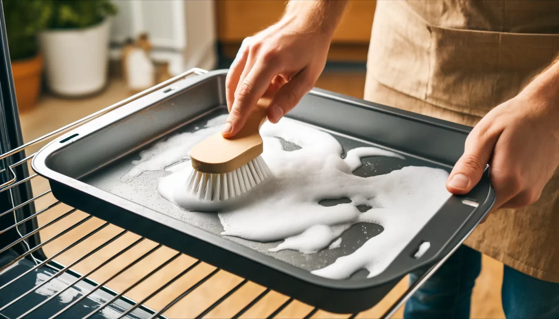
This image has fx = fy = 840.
What's the spatial distance between the white ceramic planter located at x=76, y=59 and the terracotta pot located at x=27, y=81? Give it in inches.
=> 5.9 inches
From the camera's point of view, is the terracotta pot located at x=27, y=81 more than 200 inches away? Reply YES or NO.
=> NO
How distant is the scrub brush located at x=230, y=162 from the spot at x=527, y=220? Give it in inches.
=> 15.8 inches
Tell me the distance between the spot at x=5, y=207 and the spot at x=85, y=56. Give it in inches.
=> 54.4 inches
Give me the depth of the scrub brush located at x=230, y=162. Give it in inches.
=> 33.9 inches
